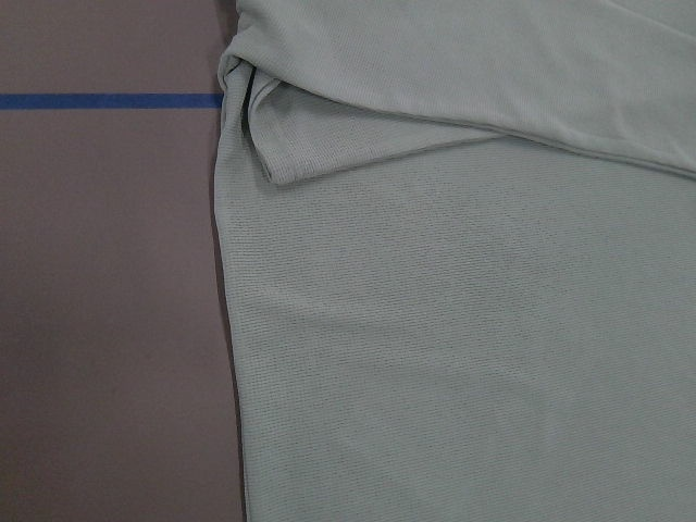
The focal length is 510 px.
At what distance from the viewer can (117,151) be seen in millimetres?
309

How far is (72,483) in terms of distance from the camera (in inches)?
10.64

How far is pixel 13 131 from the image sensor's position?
0.30 m

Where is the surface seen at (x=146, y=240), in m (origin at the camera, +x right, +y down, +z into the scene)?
(-0.121, -0.014, 0.303)

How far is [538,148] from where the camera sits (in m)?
0.38

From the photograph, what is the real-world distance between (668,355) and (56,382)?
0.40 meters

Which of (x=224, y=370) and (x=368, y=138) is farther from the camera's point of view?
(x=368, y=138)

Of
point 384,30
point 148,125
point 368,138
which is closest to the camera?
point 148,125

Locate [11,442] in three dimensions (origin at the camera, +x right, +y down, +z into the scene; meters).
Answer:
(-0.180, 0.095, 0.268)

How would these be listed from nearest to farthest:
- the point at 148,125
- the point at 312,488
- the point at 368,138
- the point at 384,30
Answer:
the point at 312,488 → the point at 148,125 → the point at 368,138 → the point at 384,30

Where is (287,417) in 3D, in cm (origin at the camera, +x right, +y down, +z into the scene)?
(-3.6, 9.1, 29.9)

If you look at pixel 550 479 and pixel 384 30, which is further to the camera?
pixel 384 30

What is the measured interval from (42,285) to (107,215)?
0.172ft

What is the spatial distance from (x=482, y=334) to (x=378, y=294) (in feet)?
0.25

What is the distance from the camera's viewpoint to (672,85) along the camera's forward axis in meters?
0.41

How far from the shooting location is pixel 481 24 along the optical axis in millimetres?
383

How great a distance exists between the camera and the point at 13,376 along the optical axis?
27.4 cm

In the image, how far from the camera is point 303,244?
322 mm

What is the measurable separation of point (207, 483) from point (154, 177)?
0.18 meters

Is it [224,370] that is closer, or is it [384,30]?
[224,370]

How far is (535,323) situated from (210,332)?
21.5 cm

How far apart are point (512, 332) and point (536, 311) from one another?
0.078ft

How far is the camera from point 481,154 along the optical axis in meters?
0.36
